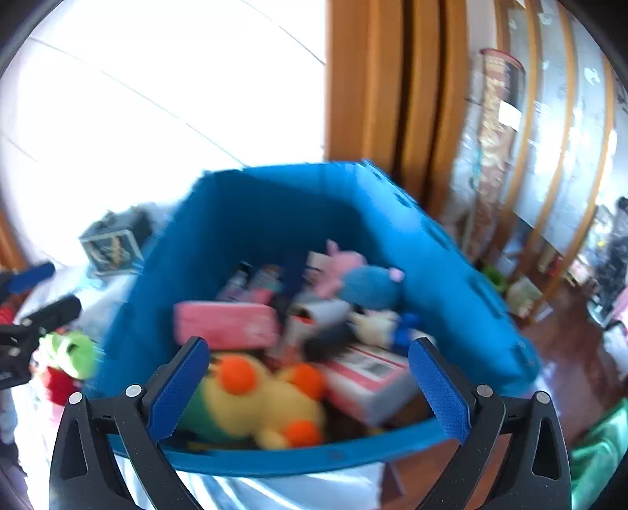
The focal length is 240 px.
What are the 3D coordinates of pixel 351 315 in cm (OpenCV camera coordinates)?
(6.1, 6.9, 34.2)

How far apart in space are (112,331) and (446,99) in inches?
36.99

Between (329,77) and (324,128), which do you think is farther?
(324,128)

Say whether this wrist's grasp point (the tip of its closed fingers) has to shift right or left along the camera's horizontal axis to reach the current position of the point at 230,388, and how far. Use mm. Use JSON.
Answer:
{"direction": "left", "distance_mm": 79}

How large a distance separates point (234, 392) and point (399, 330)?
0.632 ft

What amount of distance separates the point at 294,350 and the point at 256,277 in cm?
35.3

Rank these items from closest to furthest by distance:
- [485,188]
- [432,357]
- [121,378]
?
1. [432,357]
2. [121,378]
3. [485,188]

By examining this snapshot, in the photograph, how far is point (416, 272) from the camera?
338 mm

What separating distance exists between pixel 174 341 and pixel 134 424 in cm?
25.8

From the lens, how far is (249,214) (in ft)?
1.904

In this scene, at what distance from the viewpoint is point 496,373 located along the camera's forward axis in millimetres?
173

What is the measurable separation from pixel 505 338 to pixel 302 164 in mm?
516

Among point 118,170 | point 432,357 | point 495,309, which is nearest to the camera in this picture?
point 432,357

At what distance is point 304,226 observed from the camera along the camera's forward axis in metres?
0.617

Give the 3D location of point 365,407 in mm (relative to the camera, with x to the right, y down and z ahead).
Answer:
(56, 139, 208)

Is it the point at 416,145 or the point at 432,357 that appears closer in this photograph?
the point at 432,357

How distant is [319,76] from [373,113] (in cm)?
21.5

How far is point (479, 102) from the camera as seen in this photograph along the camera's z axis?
1.886 feet

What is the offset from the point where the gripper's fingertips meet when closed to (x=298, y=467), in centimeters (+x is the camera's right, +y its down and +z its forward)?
(-0.8, 8.1, -2.3)

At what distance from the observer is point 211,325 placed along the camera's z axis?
0.248 metres

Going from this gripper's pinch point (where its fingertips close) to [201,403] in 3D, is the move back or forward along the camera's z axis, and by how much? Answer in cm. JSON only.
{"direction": "forward", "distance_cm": 6.5}

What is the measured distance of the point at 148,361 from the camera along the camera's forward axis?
7.98 inches

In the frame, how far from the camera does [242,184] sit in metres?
0.535

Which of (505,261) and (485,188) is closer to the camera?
(485,188)

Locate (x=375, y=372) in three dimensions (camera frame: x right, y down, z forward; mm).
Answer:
(70, 111, 231)

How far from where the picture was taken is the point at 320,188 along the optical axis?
56.6 centimetres

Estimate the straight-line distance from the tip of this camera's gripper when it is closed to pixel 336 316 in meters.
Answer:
0.205
